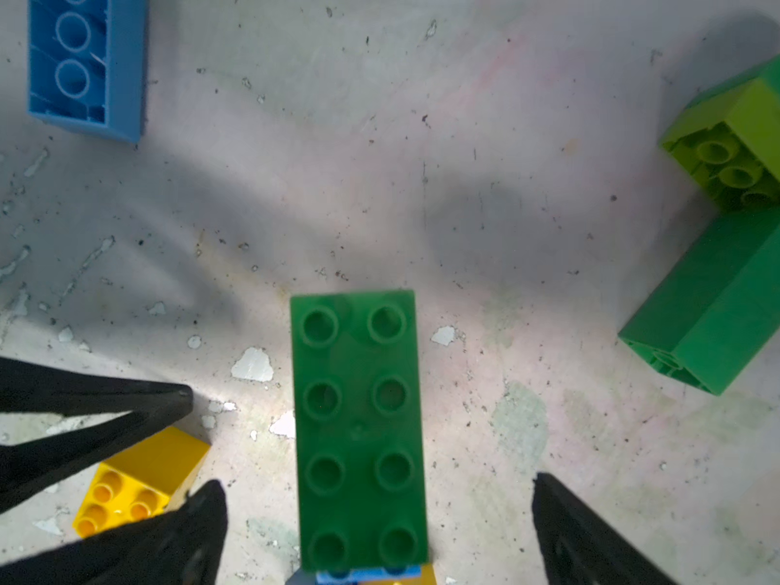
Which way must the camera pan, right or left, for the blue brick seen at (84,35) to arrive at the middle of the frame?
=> Left.
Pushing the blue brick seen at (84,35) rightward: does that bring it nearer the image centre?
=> Yes.
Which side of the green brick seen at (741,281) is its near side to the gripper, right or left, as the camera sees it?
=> Left.
